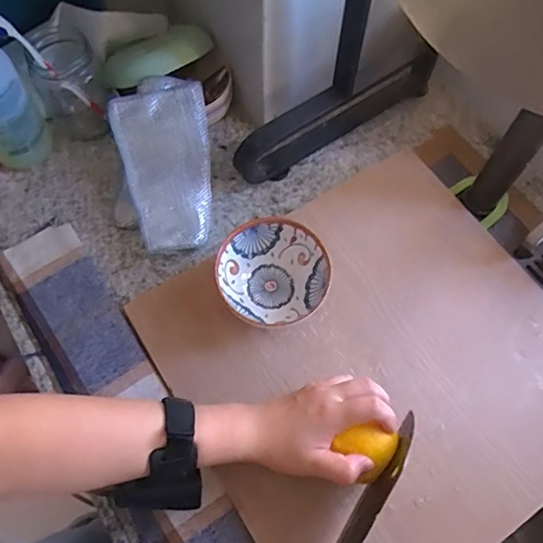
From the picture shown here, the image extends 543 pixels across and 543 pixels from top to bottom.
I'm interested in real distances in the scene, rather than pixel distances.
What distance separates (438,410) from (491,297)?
0.452 ft

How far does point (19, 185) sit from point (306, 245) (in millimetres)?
355

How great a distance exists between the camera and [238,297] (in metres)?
0.50

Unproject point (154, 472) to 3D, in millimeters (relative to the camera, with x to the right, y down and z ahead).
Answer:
(-89, 153, 373)

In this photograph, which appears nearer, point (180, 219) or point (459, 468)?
point (459, 468)

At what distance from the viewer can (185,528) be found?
16.97 inches

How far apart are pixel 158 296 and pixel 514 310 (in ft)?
1.23

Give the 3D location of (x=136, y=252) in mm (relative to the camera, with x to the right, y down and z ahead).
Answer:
(-152, -21, 551)

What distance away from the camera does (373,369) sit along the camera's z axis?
0.49 meters

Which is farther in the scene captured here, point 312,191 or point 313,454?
point 312,191

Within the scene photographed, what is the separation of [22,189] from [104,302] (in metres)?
0.19

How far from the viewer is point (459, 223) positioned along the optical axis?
56.2cm

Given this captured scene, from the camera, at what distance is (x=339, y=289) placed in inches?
20.58

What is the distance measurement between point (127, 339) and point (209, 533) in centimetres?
20.0

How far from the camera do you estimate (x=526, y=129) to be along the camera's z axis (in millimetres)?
467

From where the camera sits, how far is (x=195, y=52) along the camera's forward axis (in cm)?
56.7

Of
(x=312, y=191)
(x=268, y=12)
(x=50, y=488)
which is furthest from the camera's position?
(x=312, y=191)

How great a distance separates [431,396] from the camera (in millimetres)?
478

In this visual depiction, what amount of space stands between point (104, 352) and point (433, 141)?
1.519 ft

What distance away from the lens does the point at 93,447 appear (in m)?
0.34

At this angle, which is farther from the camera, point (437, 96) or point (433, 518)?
point (437, 96)

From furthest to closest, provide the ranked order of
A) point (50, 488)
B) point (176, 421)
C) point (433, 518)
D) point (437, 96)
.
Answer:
point (437, 96) → point (433, 518) → point (176, 421) → point (50, 488)

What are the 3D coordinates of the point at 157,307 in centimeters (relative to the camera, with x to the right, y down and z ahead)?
(-12.0, 3.7, 51.4)
